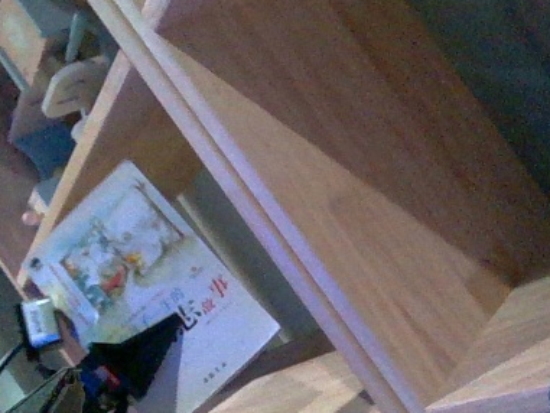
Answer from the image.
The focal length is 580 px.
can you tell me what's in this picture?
a tilted, grainy view of wooden shelving with an illustrated book with chinese writing in one compartment, an empty compartment next to it, and a dark gripper at the lower left.

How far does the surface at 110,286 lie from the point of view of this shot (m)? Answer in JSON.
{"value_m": 0.499}

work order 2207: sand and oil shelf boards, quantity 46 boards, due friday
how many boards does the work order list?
46 boards

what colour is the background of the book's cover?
white or very pale

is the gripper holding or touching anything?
not clear, but it's right by the book

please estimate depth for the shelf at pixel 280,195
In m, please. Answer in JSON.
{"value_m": 0.384}

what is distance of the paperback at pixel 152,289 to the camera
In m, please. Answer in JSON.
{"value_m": 0.490}

